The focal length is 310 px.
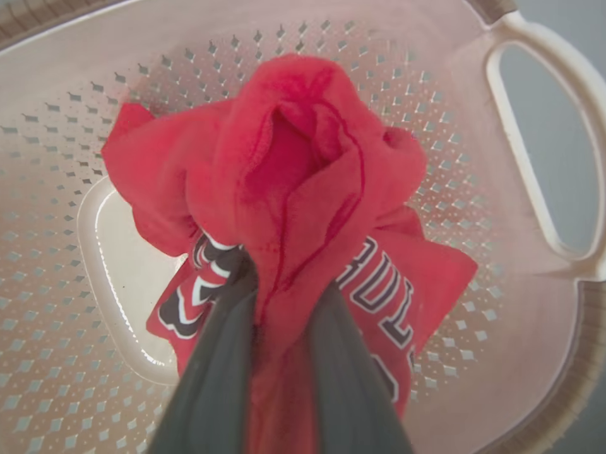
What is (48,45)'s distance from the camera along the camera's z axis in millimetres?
120

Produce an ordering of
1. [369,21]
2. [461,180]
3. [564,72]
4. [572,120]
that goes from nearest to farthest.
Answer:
[564,72]
[369,21]
[461,180]
[572,120]

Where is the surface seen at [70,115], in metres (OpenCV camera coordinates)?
(-0.130, -0.063, 0.163)

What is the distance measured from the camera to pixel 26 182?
17.0 centimetres

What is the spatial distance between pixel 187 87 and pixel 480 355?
23.5cm

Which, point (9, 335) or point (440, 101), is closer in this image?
point (9, 335)

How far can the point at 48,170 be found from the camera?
179mm

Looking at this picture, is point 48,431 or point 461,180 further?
point 461,180

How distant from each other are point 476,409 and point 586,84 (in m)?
0.157

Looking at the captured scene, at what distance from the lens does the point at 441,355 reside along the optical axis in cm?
20.1

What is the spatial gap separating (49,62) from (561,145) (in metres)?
0.398

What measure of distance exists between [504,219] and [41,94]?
0.854ft

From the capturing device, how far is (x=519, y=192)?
17.5 centimetres

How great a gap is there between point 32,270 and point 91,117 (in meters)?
0.098

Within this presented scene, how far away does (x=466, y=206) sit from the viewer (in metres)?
0.214

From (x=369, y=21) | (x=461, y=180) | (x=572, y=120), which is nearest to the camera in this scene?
(x=369, y=21)

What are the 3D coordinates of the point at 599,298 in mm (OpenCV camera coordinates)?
(134, 33, 144)

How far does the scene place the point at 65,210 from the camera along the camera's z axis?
200 millimetres

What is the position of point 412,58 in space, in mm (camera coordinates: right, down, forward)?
(65, -101, 185)

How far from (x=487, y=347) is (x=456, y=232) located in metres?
0.079

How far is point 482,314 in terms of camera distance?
0.201 metres

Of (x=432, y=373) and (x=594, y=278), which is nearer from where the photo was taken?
(x=594, y=278)

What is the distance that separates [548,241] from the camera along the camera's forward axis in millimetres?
164
